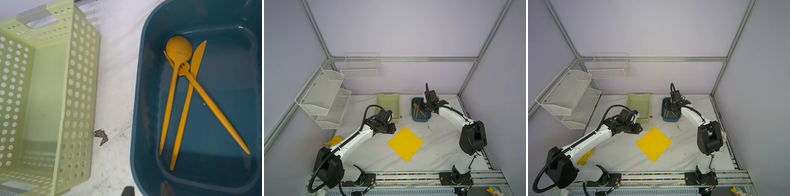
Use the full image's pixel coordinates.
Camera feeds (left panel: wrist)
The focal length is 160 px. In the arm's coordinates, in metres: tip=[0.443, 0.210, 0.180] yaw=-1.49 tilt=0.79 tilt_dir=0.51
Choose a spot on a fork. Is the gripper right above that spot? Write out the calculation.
Fork: at (213, 105)
Going straight down, the gripper lands at: (185, 163)
Gap right in the picture ≈ 0.043 m
Gap up in the picture ≈ 0.073 m
Picture right, in the arm's axes = (cos(yaw), sin(yaw)) = (cos(-1.49), sin(-1.49)) = (0.081, -0.997)
Picture up, in the arm's axes = (-sin(yaw), cos(yaw)) = (0.997, 0.081)
Move = gap right × picture right + gap up × picture up = 0.043 × (0.081, -0.997) + 0.073 × (0.997, 0.081) = (0.076, -0.037) m
New position = tip + move = (0.443, 0.210) + (0.076, -0.037) = (0.519, 0.173) m
Length of the move = √(0.076² + (-0.037)²) = 0.085 m
Lined up (within 0.02 m)? 0.085 ≥ 0.02, so no
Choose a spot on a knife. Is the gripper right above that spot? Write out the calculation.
Knife: at (187, 100)
Going straight down, the gripper lands at: (185, 163)
Gap right in the picture ≈ 0.010 m
Gap up in the picture ≈ 0.082 m
Picture right, in the arm's axes = (cos(yaw), sin(yaw)) = (cos(-1.49), sin(-1.49)) = (0.081, -0.997)
Picture up, in the arm's axes = (-sin(yaw), cos(yaw)) = (0.997, 0.081)
Move = gap right × picture right + gap up × picture up = 0.010 × (0.081, -0.997) + 0.082 × (0.997, 0.081) = (0.083, -0.003) m
New position = tip + move = (0.443, 0.210) + (0.083, -0.003) = (0.526, 0.207) m
Length of the move = √(0.083² + (-0.003)²) = 0.083 m
Lined up (within 0.02 m)? 0.083 ≥ 0.02, so no
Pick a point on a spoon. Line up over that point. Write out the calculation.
Spoon: at (179, 47)
Going straight down, the gripper lands at: (185, 163)
Gap right in the picture ≈ 0.004 m
Gap up in the picture ≈ 0.157 m
Picture right, in the arm's axes = (cos(yaw), sin(yaw)) = (cos(-1.49), sin(-1.49)) = (0.081, -0.997)
Picture up, in the arm's axes = (-sin(yaw), cos(yaw)) = (0.997, 0.081)
Move = gap right × picture right + gap up × picture up = 0.004 × (0.081, -0.997) + 0.157 × (0.997, 0.081) = (0.157, 0.009) m
New position = tip + move = (0.443, 0.210) + (0.157, 0.009) = (0.600, 0.219) m
Length of the move = √(0.157² + 0.009²) = 0.157 m
Lined up already (within 0.02 m)? 0.157 ≥ 0.02, so no
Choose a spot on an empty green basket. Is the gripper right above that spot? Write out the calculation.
Empty green basket: at (30, 103)
Going straight down, the gripper lands at: (185, 163)
Gap right in the picture ≈ -0.337 m
Gap up in the picture ≈ 0.109 m
Picture right, in the arm's axes = (cos(yaw), sin(yaw)) = (cos(-1.49), sin(-1.49)) = (0.081, -0.997)
Picture up, in the arm's axes = (-sin(yaw), cos(yaw)) = (0.997, 0.081)
Move = gap right × picture right + gap up × picture up = -0.337 × (0.081, -0.997) + 0.109 × (0.997, 0.081) = (0.081, 0.345) m
New position = tip + move = (0.443, 0.210) + (0.081, 0.345) = (0.524, 0.555) m
Length of the move = √(0.081² + 0.345²) = 0.354 m
Lined up (within 0.02 m)? 0.354 ≥ 0.02, so no
